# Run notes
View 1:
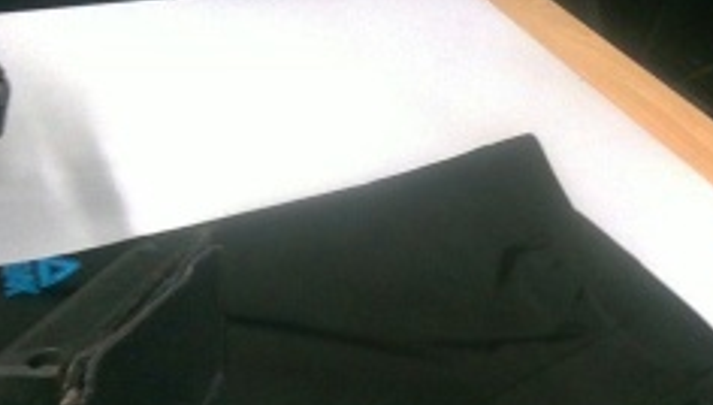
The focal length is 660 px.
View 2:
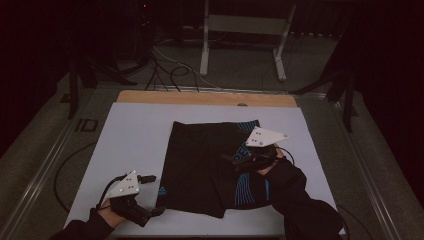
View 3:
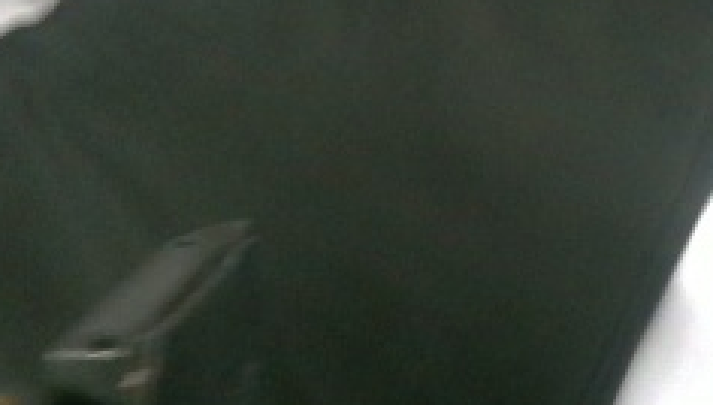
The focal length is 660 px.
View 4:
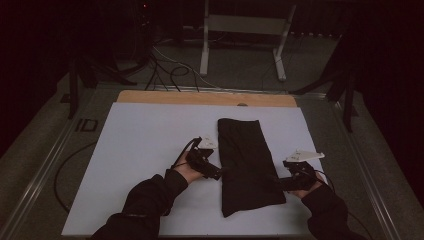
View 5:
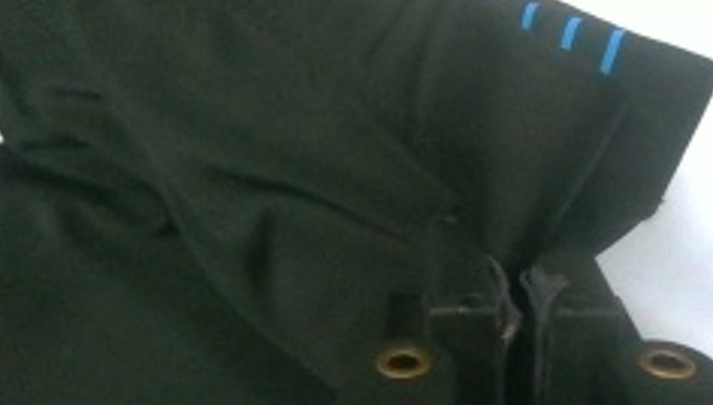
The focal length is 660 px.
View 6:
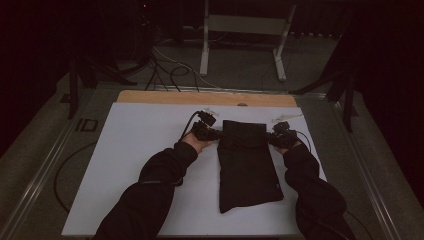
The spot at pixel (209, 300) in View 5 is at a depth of 6 in.
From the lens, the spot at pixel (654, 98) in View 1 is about 20 in away.
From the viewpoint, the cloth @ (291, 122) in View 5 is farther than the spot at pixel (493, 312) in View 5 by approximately 3 in.
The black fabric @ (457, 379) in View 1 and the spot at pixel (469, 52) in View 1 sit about 12 in from each other.
